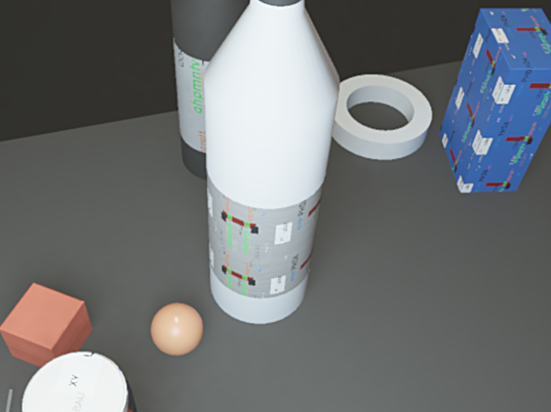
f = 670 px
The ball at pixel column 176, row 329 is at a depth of 528 mm.
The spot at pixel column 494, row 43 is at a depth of 609 mm.
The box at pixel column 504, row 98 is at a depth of 603 mm.
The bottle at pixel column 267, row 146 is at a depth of 419 mm.
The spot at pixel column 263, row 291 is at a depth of 544 mm.
